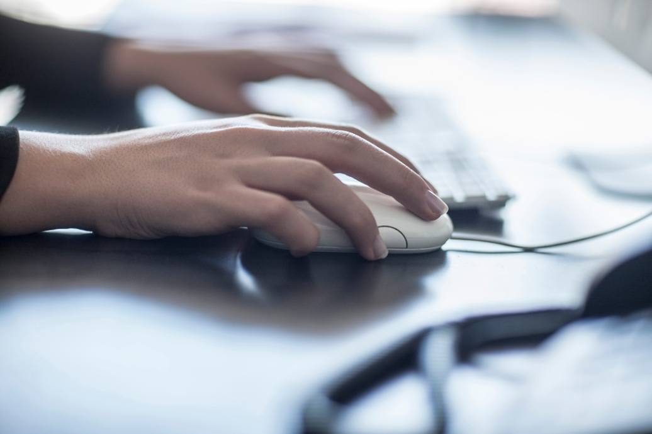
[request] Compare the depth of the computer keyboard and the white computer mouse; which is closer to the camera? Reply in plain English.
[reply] Comparing the computer keyboard with the white computer mouse, the nearer to the camera is the white computer mouse.
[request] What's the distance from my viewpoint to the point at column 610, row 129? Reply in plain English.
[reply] The distance between the lens and the point at column 610, row 129 is 72.4 cm.
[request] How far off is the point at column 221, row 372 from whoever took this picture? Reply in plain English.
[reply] The point at column 221, row 372 appears at a camera distance of 43.0 cm.
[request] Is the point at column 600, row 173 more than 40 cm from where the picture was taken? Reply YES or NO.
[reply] YES.
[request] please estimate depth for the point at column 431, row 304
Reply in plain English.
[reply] The point at column 431, row 304 has a depth from the camera of 48.6 cm.
